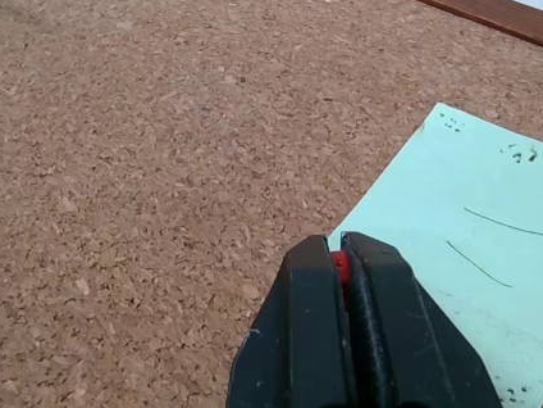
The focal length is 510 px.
What is the depth value of point [240, 32]? Give it in mm. A rough figure will do. Leave out the unit.
172
Which sits closer to the camera, point [68, 216] or point [258, 399], in this frame?
point [258, 399]
How far does the camera sit from point [122, 323]? Give it in mm. A rough figure will do. Leave out the unit.
101
In terms of distance from the camera, does point [81, 114] exceed point [162, 367]? Return a boolean.
true
